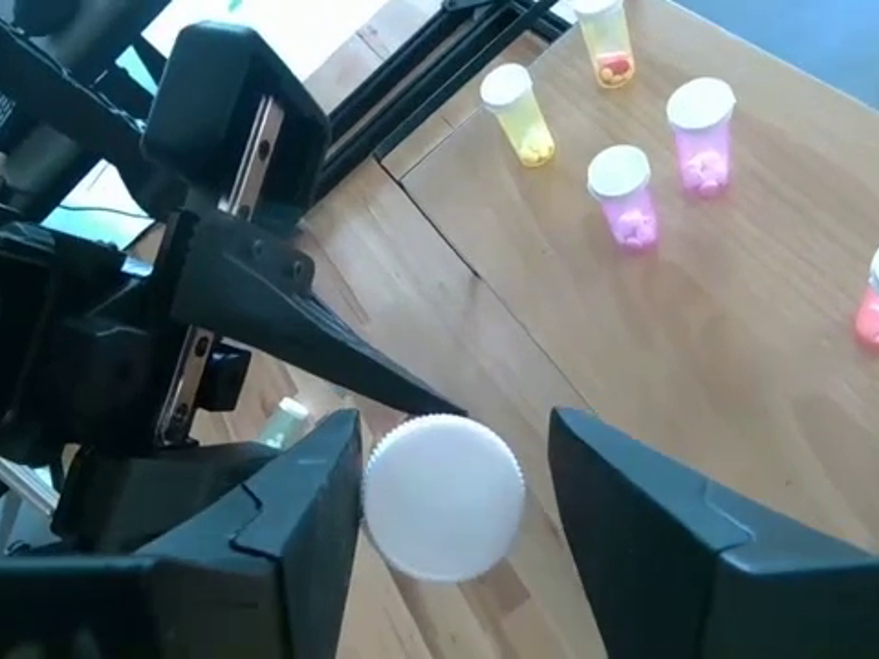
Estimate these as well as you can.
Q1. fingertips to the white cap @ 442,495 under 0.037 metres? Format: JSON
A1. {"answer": true}

